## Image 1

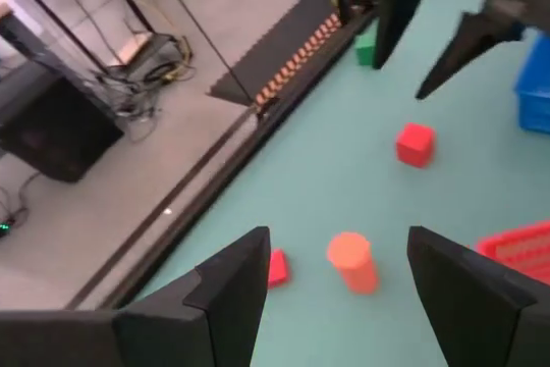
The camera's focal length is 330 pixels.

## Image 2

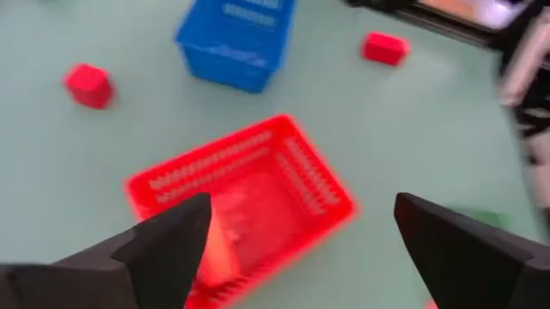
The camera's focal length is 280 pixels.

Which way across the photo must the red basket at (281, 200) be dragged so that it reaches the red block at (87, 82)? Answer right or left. left
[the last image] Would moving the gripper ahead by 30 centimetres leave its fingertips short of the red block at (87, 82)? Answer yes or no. no
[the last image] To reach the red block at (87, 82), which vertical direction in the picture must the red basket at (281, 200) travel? up
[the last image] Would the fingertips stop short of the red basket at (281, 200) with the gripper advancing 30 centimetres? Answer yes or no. no
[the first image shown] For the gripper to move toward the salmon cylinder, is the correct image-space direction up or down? down
